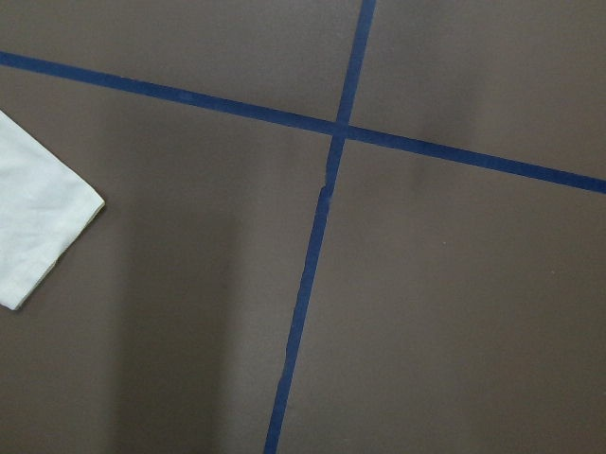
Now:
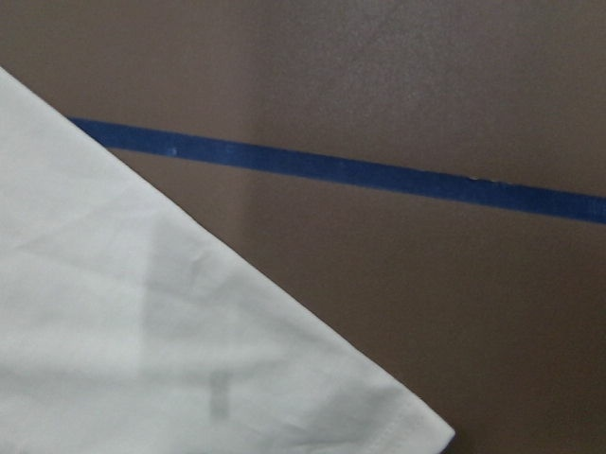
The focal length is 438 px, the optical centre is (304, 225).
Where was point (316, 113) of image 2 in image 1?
[42, 38]
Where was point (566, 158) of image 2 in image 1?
[166, 68]
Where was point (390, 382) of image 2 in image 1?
[76, 177]
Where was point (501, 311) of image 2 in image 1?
[133, 145]
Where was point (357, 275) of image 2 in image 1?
[63, 125]
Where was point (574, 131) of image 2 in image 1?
[170, 55]
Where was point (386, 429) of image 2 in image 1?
[74, 201]
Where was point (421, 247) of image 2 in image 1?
[95, 111]
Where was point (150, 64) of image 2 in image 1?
out of view
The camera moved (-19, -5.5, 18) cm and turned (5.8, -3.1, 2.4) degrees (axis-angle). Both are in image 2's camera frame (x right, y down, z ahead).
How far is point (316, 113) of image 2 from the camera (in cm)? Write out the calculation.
In image 1: (42, 38)
Lens distortion: small
With the camera's turn undone = (42, 38) rotated by (-5.8, 3.1, -2.4) degrees = (75, 103)
Shift in x = 75 - 316 = -241 px
Pixels from centre = 75 - 304 = -229 px
Depth = (focal length · move right - pixels from centre · move ahead) / shift = (438 · (-19) - (-229) · 18) / (-241) = (-8322 - (-4122)) / (-241) = -4200 / (-241) = 17.4 cm
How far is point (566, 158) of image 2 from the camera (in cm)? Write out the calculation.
In image 1: (166, 68)
Lens distortion: small
With the camera's turn undone = (166, 68) rotated by (-5.8, 3.1, -2.4) degrees = (190, 124)
Shift in x = 190 - 566 = -376 px
Pixels from centre = 190 - 304 = -114 px
Depth = (focal length · move right - pixels from centre · move ahead) / shift = (438 · (-19) - (-114) · 18) / (-376) = (-8322 - (-2052)) / (-376) = -6270 / (-376) = 16.7 cm
